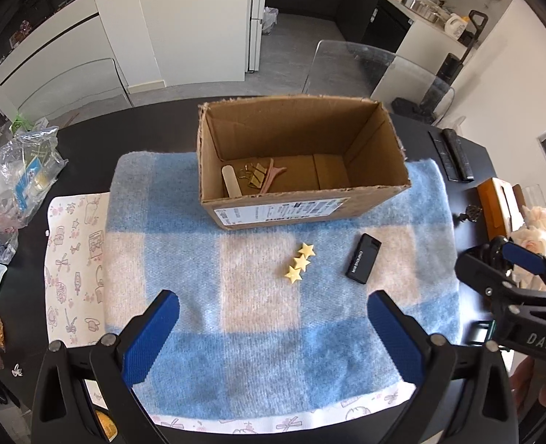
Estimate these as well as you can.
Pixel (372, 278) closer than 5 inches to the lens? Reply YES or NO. NO.
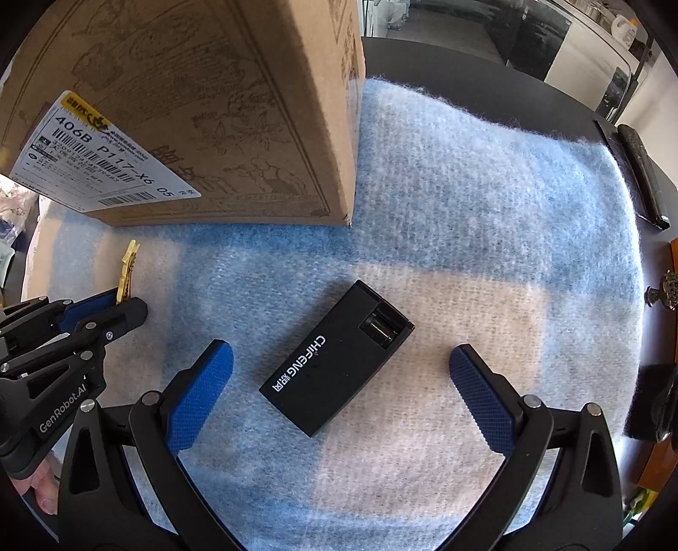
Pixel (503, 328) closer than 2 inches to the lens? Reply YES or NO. NO.
